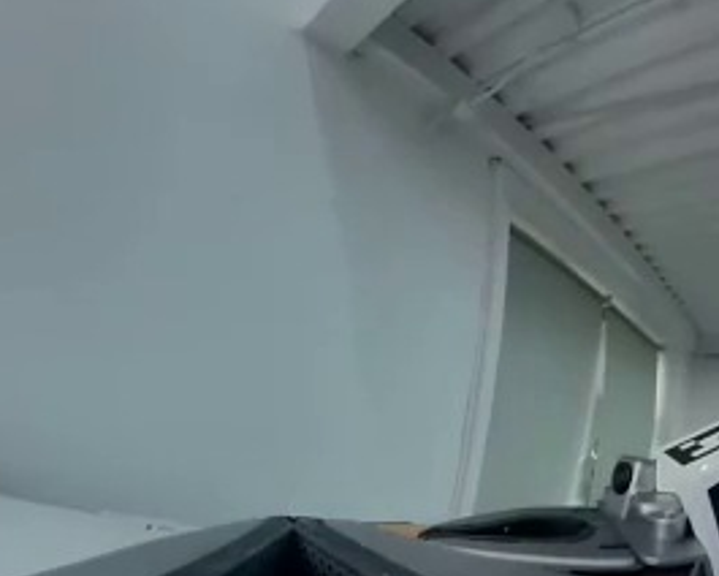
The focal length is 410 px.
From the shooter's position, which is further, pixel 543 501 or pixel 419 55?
pixel 543 501

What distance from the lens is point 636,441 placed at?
3.55 meters

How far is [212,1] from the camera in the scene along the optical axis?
1163 millimetres

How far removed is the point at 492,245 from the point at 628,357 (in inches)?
98.14

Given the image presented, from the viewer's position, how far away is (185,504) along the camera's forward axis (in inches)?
36.70

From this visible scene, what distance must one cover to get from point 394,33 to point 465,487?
1850 mm

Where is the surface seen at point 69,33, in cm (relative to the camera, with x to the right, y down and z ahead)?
(-77.7, -74.5, 88.0)

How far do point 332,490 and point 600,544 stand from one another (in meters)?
1.20

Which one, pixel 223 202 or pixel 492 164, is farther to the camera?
pixel 492 164

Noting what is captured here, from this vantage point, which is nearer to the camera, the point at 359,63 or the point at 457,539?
the point at 457,539

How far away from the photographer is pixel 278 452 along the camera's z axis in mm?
1127

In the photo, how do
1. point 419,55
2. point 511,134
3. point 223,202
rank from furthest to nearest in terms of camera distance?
point 511,134
point 419,55
point 223,202

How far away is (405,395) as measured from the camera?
4.829 ft

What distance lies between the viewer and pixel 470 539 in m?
0.20

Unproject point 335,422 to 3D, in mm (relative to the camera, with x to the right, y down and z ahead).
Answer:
(-70, 430, 1264)

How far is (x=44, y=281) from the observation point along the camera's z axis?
802 millimetres

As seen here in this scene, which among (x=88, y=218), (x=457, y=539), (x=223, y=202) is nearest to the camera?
(x=457, y=539)

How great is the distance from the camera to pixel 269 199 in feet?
3.98

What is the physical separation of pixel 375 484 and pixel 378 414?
252 mm

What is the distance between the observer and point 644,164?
6.840 feet

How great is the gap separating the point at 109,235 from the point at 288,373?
2.099 ft

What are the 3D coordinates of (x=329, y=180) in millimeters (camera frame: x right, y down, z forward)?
(-94, -361, 1360)

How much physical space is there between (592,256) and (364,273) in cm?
205.6
